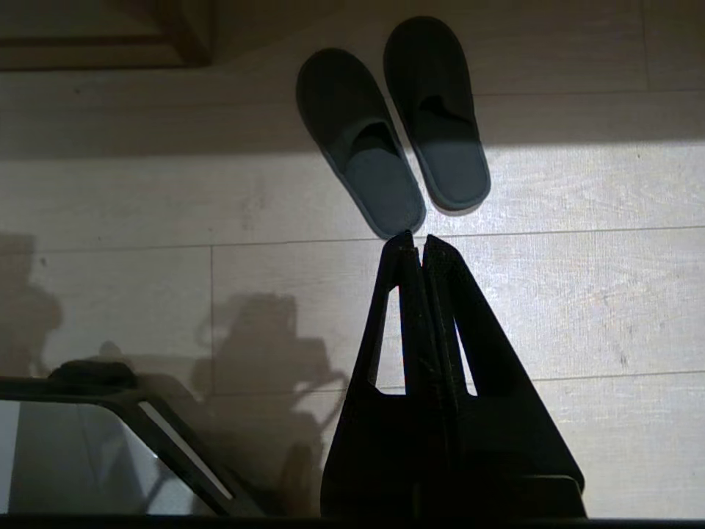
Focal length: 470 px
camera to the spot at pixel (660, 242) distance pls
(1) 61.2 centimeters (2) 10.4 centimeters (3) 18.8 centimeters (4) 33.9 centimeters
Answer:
1
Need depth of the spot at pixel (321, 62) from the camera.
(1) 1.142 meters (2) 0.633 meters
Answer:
2
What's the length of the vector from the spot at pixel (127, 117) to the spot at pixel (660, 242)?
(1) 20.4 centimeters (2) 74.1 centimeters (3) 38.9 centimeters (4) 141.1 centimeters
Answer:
2
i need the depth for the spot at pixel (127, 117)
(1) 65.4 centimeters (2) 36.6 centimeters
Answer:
1
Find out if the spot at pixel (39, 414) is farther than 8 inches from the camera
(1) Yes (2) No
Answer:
1
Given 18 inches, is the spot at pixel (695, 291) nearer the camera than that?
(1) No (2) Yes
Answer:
1
